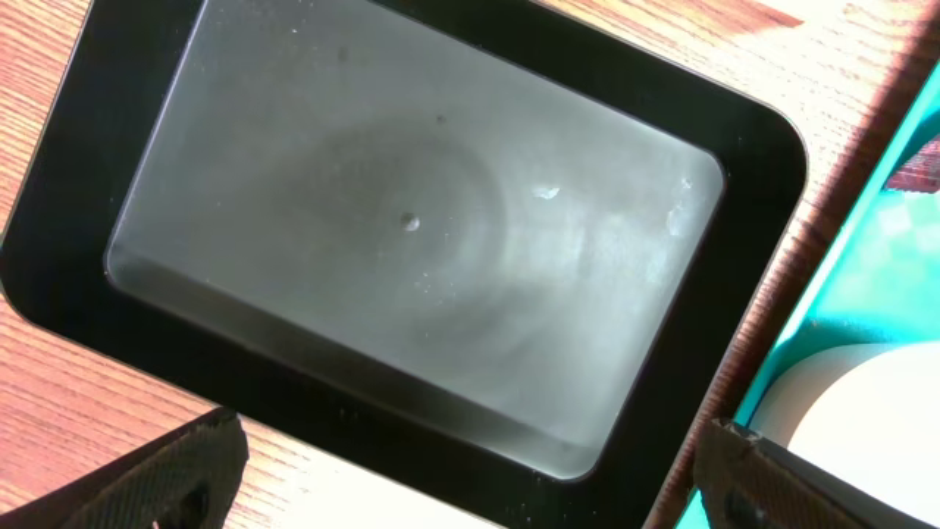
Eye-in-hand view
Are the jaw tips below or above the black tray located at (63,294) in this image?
below
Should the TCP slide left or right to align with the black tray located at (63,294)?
left
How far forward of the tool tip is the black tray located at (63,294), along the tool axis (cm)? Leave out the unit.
10.4
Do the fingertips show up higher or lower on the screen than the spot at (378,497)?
higher
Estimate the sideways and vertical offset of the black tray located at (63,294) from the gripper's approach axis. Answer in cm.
17.3 left, 2.7 down
